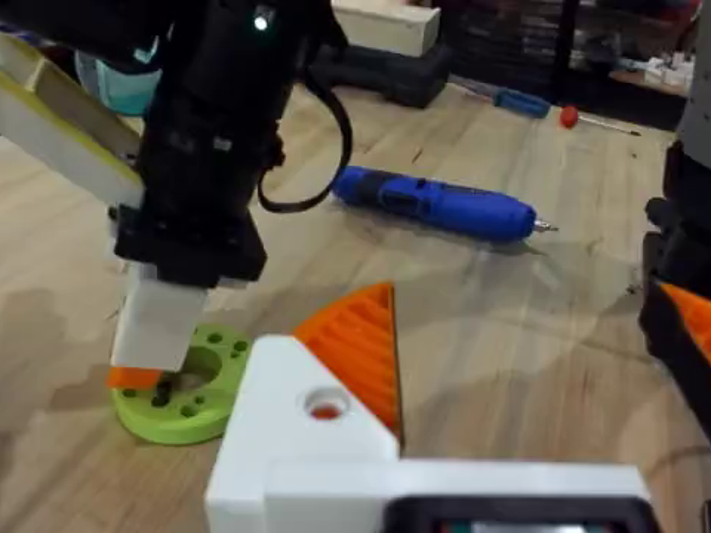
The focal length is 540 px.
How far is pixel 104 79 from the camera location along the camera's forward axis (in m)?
0.689

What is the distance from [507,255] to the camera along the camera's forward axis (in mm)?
506

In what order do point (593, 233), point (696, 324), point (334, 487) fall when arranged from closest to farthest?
point (334, 487) < point (696, 324) < point (593, 233)

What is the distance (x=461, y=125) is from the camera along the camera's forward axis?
0.784m

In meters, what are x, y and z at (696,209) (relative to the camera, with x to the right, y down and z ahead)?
(0.233, -0.039, 0.352)

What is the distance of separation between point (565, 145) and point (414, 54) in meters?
0.276

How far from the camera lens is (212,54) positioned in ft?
0.750

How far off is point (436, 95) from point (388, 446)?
0.841 m

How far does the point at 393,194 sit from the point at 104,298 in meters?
0.267

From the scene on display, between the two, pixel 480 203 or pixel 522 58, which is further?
pixel 522 58

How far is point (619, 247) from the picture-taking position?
1.751 ft

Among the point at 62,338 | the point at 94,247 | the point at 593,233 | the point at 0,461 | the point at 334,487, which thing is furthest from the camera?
the point at 593,233

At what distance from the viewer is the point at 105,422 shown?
0.328 metres

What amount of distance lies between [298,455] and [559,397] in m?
0.317

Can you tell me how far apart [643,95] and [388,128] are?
2.487ft

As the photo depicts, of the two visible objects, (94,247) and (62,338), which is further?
(94,247)

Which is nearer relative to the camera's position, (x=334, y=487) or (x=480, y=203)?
(x=334, y=487)

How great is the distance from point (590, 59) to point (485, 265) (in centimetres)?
115.8

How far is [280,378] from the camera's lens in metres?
0.110

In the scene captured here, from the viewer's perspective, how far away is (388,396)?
115mm

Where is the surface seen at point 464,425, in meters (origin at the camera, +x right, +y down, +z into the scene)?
(0.070, 0.102, 0.340)

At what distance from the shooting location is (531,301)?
1.478ft

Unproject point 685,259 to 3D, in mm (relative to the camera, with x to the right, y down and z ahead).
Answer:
(237, -5, 372)
